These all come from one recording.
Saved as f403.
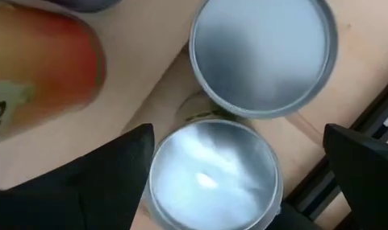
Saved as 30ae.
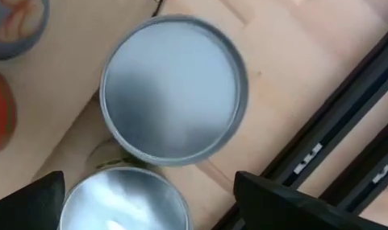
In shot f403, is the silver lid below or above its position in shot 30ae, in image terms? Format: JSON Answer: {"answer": "above"}
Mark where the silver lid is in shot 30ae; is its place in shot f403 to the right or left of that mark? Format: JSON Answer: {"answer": "right"}
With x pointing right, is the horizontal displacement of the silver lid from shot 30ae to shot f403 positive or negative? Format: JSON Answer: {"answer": "positive"}
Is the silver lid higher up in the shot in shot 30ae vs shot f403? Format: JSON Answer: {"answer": "no"}
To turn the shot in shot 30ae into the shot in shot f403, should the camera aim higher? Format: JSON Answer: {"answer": "no"}
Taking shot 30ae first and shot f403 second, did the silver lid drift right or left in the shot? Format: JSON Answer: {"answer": "right"}
